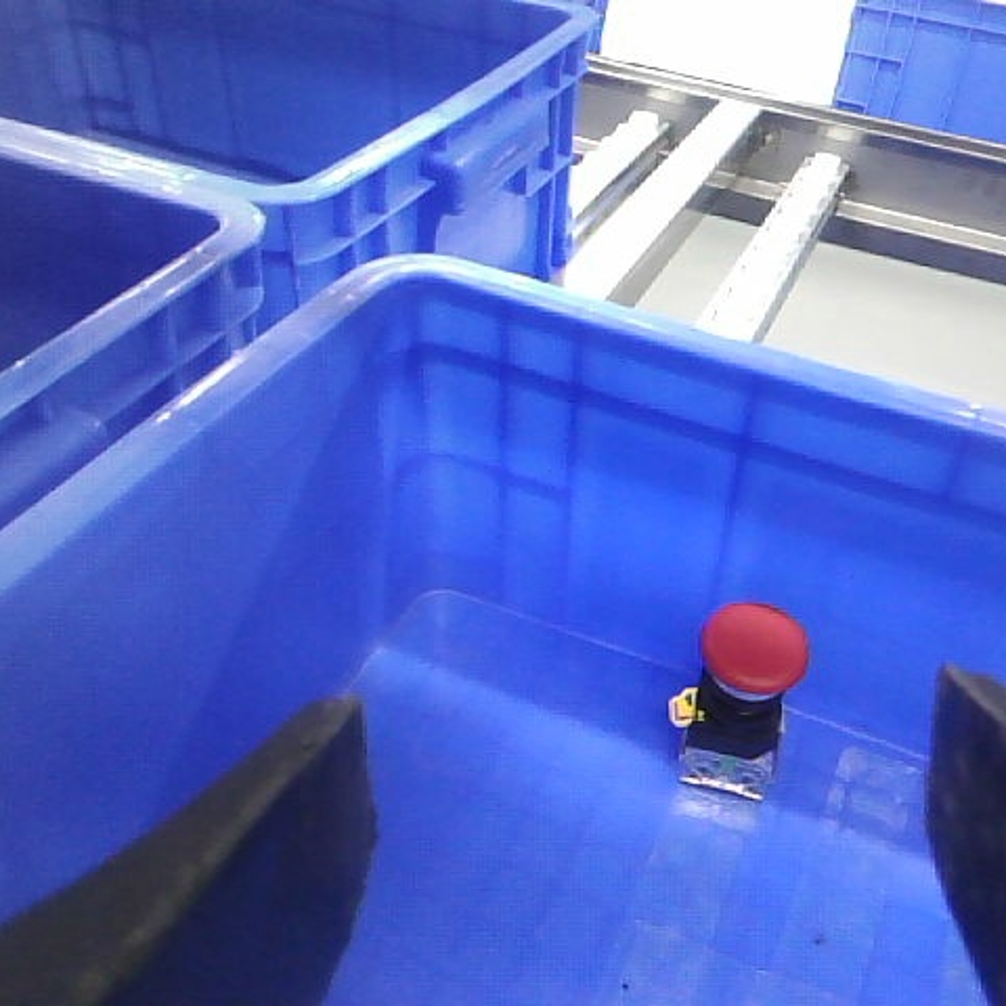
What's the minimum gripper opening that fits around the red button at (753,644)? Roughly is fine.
36 millimeters
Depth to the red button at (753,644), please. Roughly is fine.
Close to 348 millimeters.
